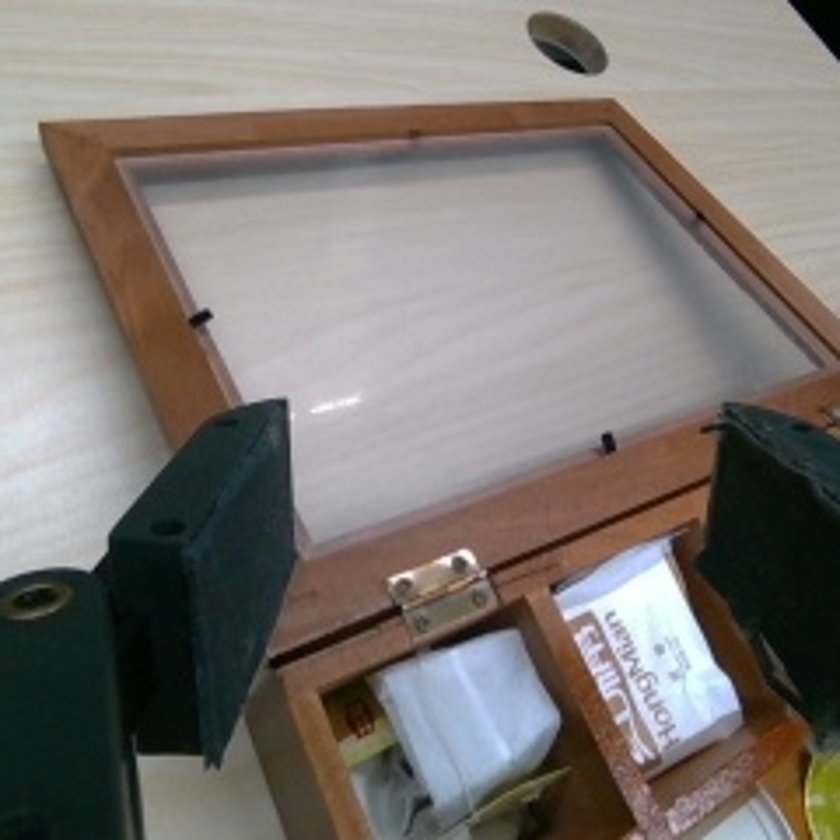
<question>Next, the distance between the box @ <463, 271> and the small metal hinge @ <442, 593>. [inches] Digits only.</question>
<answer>6.2</answer>
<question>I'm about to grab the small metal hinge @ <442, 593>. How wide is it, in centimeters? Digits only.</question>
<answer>2.1</answer>
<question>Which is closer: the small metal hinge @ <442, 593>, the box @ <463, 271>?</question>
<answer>small metal hinge</answer>
